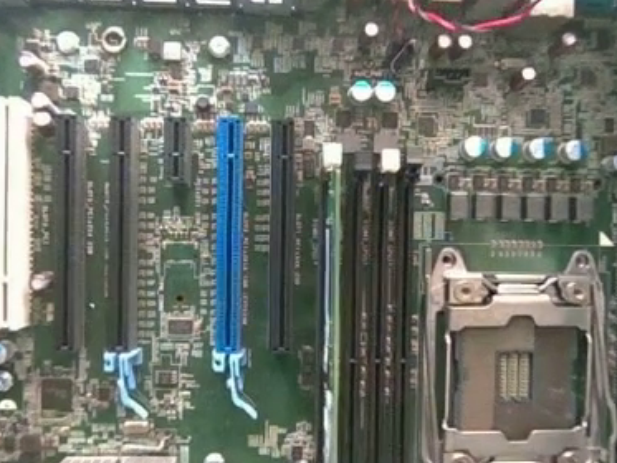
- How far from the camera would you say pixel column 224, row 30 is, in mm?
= 263
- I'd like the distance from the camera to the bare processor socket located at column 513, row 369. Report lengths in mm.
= 264
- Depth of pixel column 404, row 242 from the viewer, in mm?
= 262
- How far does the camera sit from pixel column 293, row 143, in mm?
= 256
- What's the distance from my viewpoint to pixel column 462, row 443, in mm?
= 259
